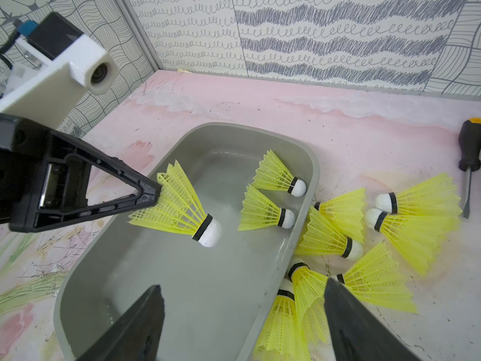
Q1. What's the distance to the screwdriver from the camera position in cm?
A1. 29.3

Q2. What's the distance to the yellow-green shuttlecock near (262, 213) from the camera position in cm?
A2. 28.4

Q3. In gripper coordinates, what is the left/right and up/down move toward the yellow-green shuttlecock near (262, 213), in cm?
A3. 2.6 right, then 8.1 down

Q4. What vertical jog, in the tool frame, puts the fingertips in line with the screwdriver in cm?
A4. 0.8 up

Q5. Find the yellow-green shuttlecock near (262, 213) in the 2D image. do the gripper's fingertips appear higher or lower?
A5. lower

